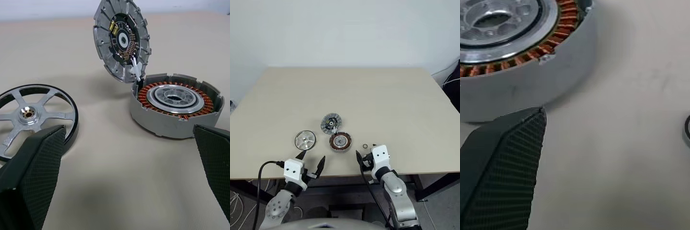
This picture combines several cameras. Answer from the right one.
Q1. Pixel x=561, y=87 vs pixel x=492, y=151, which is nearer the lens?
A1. pixel x=492, y=151

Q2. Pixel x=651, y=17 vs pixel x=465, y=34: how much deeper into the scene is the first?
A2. 27 mm

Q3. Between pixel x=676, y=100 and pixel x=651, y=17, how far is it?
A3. 58 mm

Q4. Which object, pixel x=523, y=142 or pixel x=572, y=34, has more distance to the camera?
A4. pixel x=572, y=34

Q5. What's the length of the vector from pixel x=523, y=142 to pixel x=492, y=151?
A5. 14 mm

